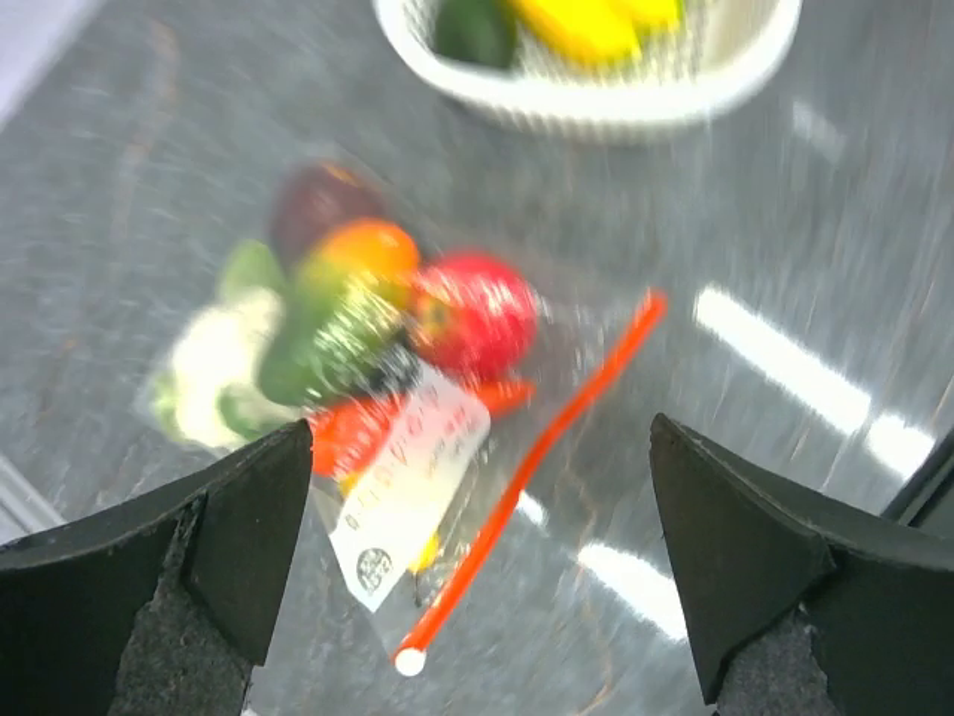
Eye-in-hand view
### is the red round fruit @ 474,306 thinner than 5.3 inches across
Yes.

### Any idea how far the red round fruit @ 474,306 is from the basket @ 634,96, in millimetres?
149 millimetres.

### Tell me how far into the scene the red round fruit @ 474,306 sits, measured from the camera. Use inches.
13.6 inches.

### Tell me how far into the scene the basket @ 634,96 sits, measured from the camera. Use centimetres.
32.9 centimetres.

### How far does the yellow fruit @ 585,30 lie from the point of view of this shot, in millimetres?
378 millimetres.

